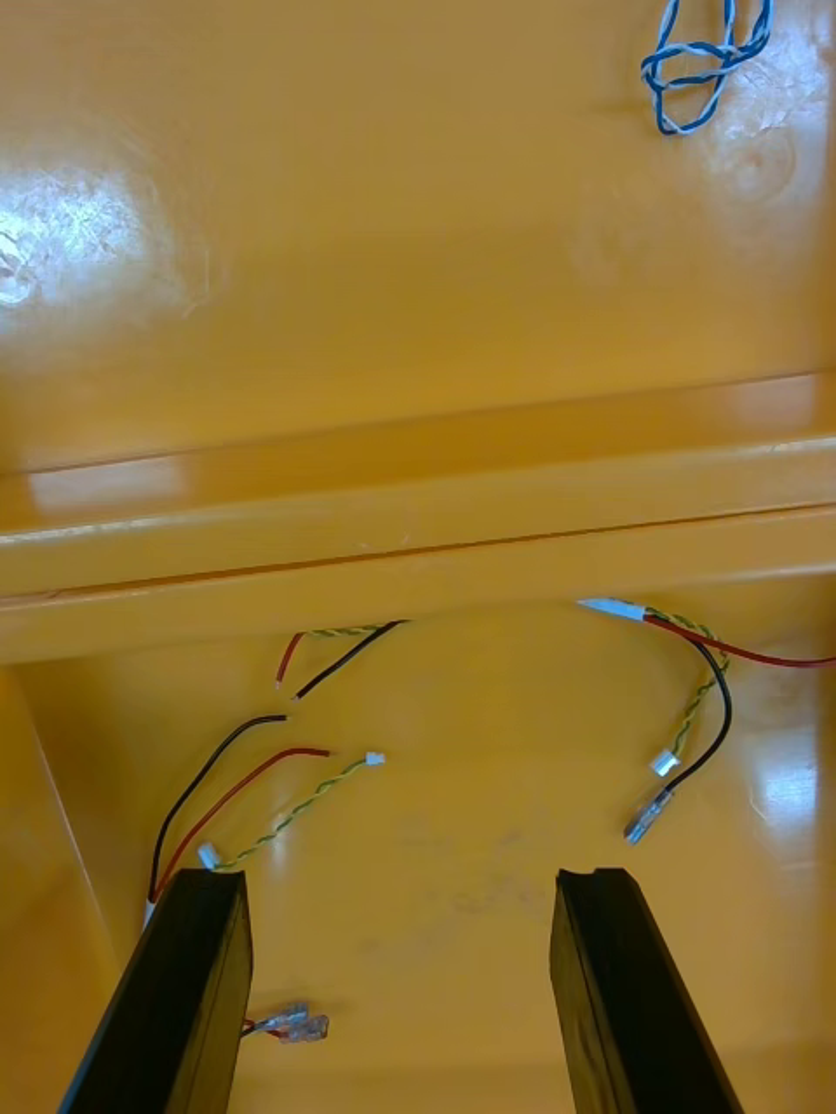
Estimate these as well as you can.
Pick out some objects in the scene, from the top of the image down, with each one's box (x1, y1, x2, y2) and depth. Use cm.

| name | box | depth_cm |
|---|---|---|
| blue white twisted wire | [641, 0, 773, 136] | 16.5 |
| green yellow twisted wire | [646, 607, 730, 761] | 22.7 |

